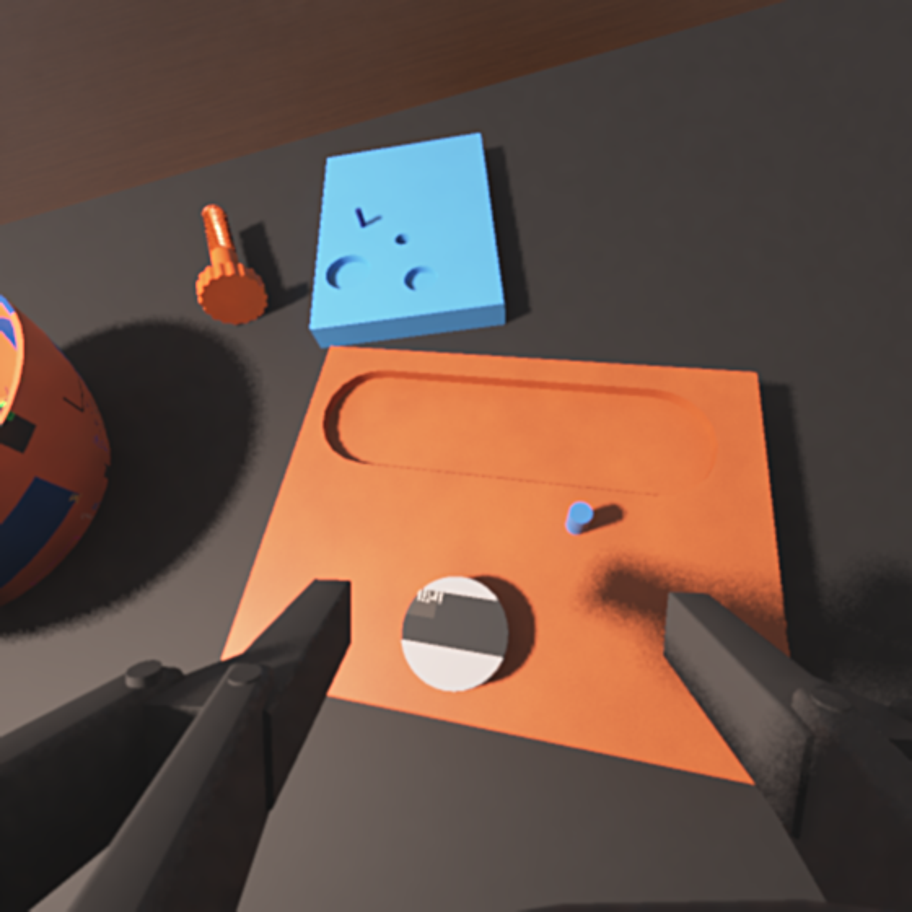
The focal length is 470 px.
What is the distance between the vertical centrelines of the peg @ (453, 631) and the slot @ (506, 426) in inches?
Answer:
3.6
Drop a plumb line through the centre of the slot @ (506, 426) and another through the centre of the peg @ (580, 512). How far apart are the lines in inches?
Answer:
2.2
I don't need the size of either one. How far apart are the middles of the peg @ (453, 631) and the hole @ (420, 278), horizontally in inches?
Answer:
7.9
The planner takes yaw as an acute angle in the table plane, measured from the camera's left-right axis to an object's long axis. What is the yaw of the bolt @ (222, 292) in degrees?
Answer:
69
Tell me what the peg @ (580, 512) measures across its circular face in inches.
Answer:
0.3
